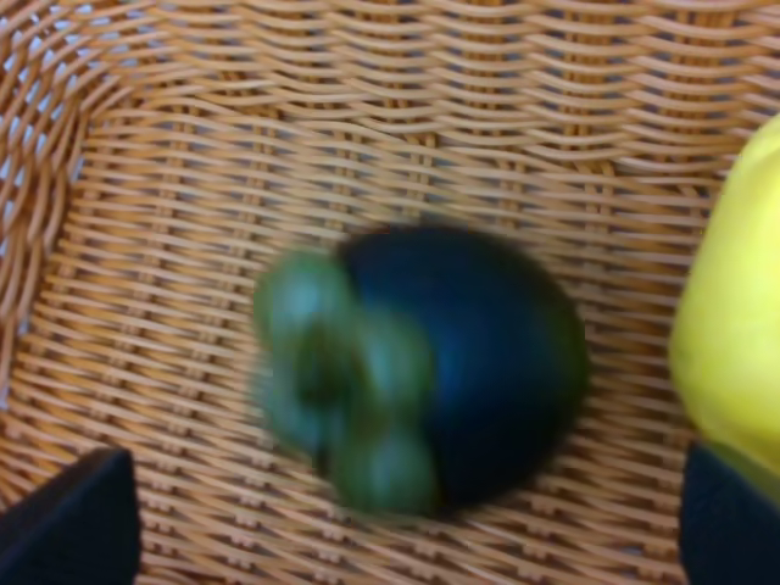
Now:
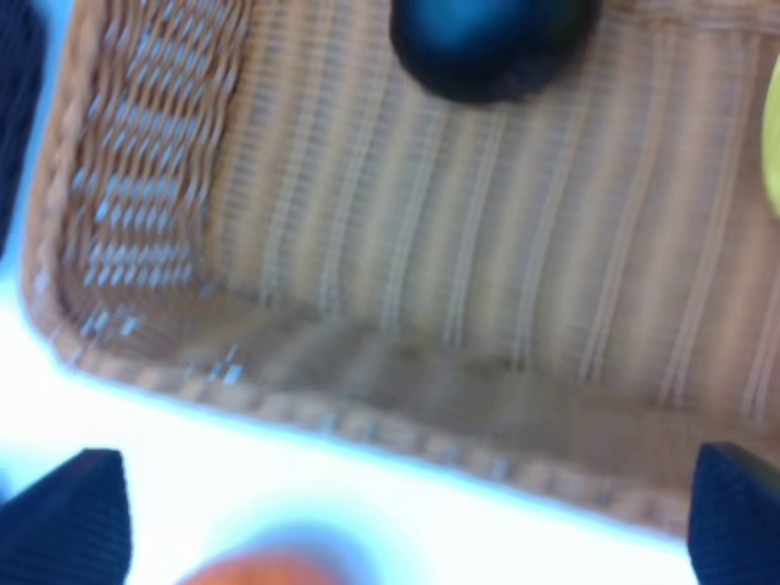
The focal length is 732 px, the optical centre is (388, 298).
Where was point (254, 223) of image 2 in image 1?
[66, 421]
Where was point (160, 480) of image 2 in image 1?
out of view
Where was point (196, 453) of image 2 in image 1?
out of view
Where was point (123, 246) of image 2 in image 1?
out of view
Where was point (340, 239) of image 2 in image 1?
[181, 446]
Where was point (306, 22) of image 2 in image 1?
[149, 161]
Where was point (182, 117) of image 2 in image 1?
out of view
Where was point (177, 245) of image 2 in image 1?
out of view
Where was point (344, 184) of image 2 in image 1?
[189, 370]
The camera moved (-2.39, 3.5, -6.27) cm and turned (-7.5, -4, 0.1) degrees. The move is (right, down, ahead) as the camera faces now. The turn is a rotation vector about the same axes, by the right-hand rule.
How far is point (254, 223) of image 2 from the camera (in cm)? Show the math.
Match in image 1: (66, 421)
Lens distortion: small
Corrected for the turn = (66, 421) rotated by (7.5, 4, -0.1) degrees = (129, 323)
Shift in x = 129 - 254 = -125 px
Pixels from centre = 129 - 388 = -259 px
Depth = (focal length · move right - pixels from centre · move ahead) / shift = (732 · (-2.39) - (-259) · (-6.27)) / (-125) = (-1749.48 - 1623.93) / (-125) = -3373.41 / (-125) = 27.0 cm
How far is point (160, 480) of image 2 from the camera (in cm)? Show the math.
Match in image 1: out of view, so can't triangulate
Depth by eye ≈ 29.7 cm
